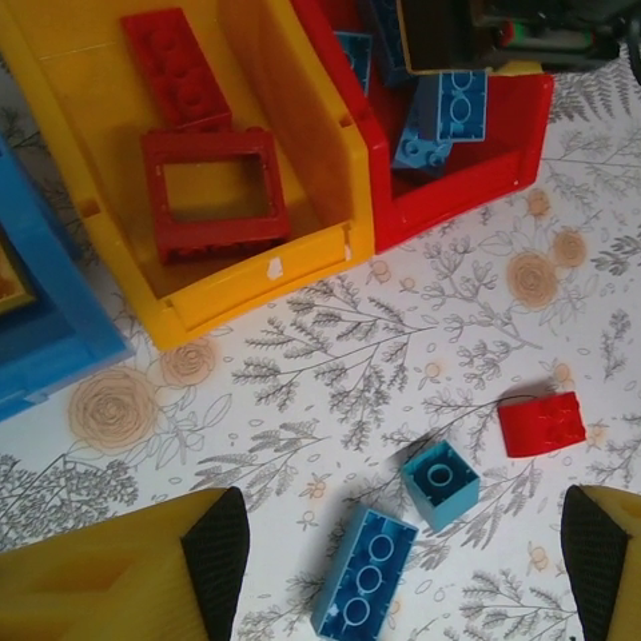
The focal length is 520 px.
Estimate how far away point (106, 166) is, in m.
0.27
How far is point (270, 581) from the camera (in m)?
0.27
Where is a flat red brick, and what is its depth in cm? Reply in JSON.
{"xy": [178, 68], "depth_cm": 27.0}
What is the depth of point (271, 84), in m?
0.28
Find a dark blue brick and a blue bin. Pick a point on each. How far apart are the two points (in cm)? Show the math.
Dark blue brick: pixel (362, 588), depth ≈ 26.2 cm
Blue bin: pixel (16, 361), depth ≈ 19.8 cm
Difference in the image plane ≈ 17.6 cm
Depth difference = 26.2 − 19.8 = 6.4 cm
Distance = √(difference in the image plane² + depth difference²) = √(17.6² + 6.4²) = 18.7 cm
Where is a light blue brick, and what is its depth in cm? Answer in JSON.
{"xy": [441, 484], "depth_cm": 28.2}
